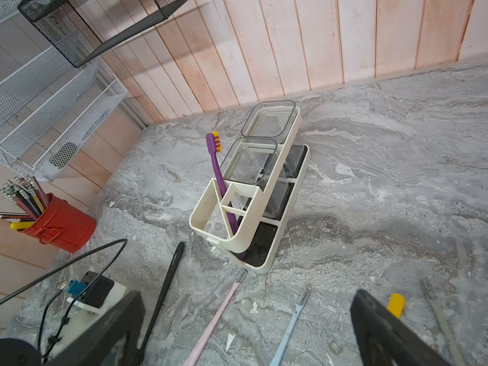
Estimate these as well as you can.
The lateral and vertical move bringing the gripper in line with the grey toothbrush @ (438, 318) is 7.7 inches right and 5.2 inches down.
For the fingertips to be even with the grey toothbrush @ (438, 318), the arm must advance 3.2 inches.
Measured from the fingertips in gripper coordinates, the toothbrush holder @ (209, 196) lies 2.3 inches left, 2.7 inches down and 8.0 inches forward.
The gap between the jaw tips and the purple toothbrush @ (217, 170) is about 8.3 inches.
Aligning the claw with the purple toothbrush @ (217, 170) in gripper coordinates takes 1.7 inches left and 1.2 inches down.
